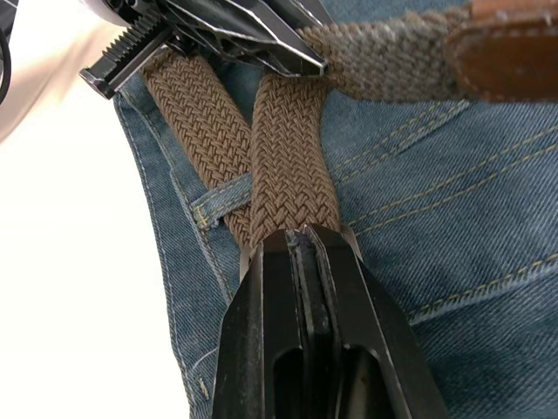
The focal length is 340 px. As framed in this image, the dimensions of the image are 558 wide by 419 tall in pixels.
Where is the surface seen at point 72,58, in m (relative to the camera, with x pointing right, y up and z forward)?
(-0.181, 0.129, 0.296)

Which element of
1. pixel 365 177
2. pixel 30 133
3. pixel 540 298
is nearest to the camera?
pixel 540 298

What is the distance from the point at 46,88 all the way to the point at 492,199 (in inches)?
13.58

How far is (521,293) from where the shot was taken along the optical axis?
0.284 ft

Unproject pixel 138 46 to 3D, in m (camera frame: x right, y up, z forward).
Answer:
(-0.063, 0.071, 0.151)

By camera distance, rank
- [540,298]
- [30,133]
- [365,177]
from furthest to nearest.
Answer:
1. [30,133]
2. [365,177]
3. [540,298]

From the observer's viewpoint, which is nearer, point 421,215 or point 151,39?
point 421,215

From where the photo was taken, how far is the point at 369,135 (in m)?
0.129

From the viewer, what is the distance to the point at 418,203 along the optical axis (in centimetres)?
11.1

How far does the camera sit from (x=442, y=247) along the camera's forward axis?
0.100m

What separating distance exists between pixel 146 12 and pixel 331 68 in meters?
0.095

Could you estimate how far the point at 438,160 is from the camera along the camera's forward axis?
0.378 feet

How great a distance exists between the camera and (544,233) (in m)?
0.090

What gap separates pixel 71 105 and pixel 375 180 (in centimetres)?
26.8

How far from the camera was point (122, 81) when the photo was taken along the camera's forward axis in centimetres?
15.2

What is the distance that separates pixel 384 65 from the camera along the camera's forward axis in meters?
0.091

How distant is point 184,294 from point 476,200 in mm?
108

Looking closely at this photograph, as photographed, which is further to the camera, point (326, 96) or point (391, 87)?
point (326, 96)

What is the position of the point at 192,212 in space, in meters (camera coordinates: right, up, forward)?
(-0.035, -0.003, 0.138)

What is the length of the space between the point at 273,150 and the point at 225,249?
41 millimetres

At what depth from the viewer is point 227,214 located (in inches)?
5.01

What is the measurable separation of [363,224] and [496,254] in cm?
3.9

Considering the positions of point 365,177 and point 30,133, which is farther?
point 30,133
